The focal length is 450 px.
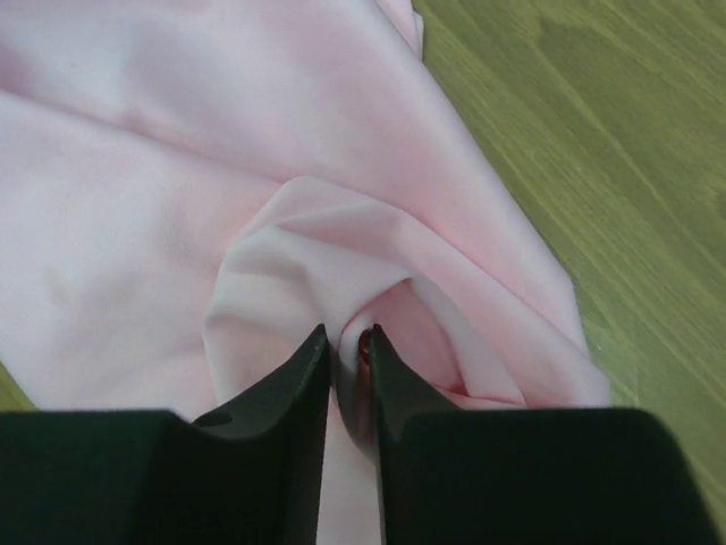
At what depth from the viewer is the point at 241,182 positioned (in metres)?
0.18

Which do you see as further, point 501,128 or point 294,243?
point 501,128

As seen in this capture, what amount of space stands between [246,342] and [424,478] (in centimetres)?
14.1

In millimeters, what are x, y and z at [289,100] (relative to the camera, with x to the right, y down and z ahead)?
(-33, -76, 195)

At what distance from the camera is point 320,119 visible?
0.19 meters

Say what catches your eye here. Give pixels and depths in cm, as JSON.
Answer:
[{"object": "pink fabric", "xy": [170, 170], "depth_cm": 17.1}]

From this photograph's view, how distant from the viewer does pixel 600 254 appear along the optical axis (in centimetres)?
19.6

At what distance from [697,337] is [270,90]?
0.706ft

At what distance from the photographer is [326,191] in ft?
0.59

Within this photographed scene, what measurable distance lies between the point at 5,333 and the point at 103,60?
0.391 feet

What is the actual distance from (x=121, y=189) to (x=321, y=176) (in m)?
0.08

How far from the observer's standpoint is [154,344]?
0.18m

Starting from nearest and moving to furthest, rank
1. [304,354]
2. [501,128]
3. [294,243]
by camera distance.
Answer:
[304,354], [294,243], [501,128]

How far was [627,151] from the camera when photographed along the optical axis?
194 mm

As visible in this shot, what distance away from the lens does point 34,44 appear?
0.631 ft

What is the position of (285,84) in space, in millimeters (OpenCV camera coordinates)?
(-36, -84, 195)

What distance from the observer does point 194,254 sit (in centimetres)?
17.3
